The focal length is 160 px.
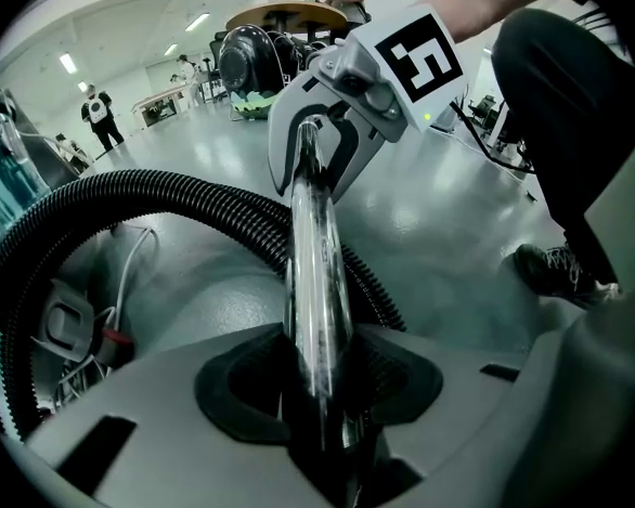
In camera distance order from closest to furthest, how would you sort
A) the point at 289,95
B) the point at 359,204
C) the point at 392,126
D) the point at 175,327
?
the point at 289,95 → the point at 392,126 → the point at 175,327 → the point at 359,204

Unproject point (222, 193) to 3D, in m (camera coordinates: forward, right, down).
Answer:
(0.123, -0.081, -0.051)

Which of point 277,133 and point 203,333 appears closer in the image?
point 277,133

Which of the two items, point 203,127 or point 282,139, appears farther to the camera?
point 203,127

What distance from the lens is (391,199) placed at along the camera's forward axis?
0.282 metres

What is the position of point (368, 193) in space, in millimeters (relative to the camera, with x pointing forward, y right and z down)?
(289, 97, -114)

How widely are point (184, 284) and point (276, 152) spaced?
0.194 metres

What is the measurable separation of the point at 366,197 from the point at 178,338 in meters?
0.345

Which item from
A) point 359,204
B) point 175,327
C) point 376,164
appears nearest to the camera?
point 175,327

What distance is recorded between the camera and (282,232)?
13.3 cm

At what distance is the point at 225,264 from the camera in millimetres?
195

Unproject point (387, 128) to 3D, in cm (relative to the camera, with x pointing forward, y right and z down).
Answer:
(12.4, 6.7, -11.9)

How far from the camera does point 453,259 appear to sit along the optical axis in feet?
0.695

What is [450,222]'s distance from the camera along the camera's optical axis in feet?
0.846

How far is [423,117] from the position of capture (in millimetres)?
94

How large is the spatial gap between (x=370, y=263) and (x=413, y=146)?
21.97 inches

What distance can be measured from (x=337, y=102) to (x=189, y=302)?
26.1 cm

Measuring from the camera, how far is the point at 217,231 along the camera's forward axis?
0.227 metres

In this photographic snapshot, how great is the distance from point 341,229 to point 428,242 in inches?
5.52

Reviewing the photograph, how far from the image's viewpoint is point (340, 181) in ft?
0.523

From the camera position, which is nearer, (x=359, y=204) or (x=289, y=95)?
(x=289, y=95)

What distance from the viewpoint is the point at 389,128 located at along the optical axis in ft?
0.407

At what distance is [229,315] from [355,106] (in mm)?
240
